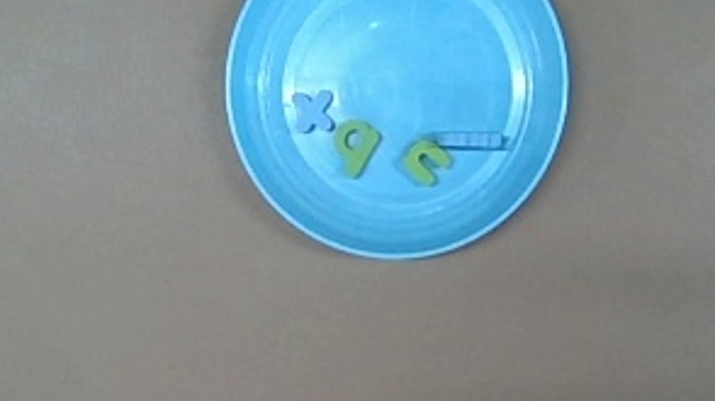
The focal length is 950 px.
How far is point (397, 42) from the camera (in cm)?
56.4
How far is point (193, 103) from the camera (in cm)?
57.8
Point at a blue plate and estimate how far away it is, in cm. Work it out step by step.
Pixel: (397, 61)
Edge pixels: (227, 83), (567, 83)
Size in pixels = 567 - 227 = 340 px
Real size ~ 19.9 cm
Depth = focal length * real size / size in pixels = 950 * 19.9 / 340 = 55.6 cm
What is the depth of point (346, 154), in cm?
57.1
